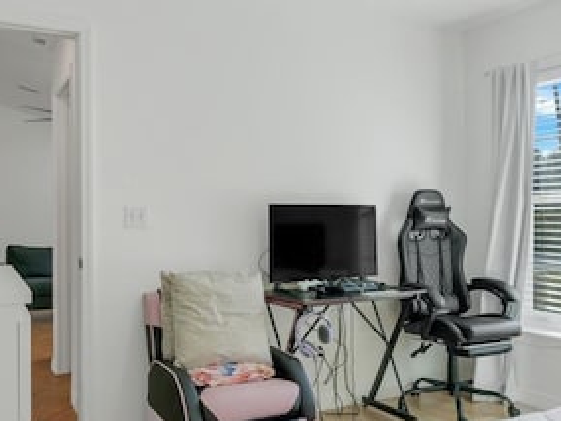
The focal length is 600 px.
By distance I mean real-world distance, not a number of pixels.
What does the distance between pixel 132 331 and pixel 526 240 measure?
8.14 feet

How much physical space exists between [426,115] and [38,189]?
19.2 ft

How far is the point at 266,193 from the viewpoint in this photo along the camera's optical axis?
11.7 feet

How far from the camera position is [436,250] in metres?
3.90

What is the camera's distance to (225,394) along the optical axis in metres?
2.52

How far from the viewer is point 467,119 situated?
4332 mm

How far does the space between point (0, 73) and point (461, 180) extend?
4677mm

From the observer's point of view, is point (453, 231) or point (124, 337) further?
point (453, 231)

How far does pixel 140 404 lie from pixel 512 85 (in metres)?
3.02

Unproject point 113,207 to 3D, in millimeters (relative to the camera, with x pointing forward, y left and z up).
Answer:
(3132, 880, 11)

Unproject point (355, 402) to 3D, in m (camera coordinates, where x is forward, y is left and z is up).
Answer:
(3.79, -0.48, -1.24)

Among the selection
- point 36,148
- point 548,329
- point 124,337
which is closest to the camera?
point 124,337

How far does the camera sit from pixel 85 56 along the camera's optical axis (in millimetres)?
3086

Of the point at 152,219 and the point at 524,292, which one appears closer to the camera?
the point at 152,219

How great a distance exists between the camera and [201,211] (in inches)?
132

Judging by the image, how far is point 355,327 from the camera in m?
3.84

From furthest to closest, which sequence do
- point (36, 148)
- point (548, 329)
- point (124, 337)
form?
point (36, 148) → point (548, 329) → point (124, 337)

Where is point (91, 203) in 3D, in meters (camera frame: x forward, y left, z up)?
(3.08, 0.98, 0.03)

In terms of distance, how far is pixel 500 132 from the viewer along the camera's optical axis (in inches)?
156

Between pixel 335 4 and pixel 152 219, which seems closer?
pixel 152 219

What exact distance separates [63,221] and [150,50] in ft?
5.48

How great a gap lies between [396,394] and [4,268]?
10.2 ft

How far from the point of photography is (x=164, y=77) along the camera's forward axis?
3.28 meters
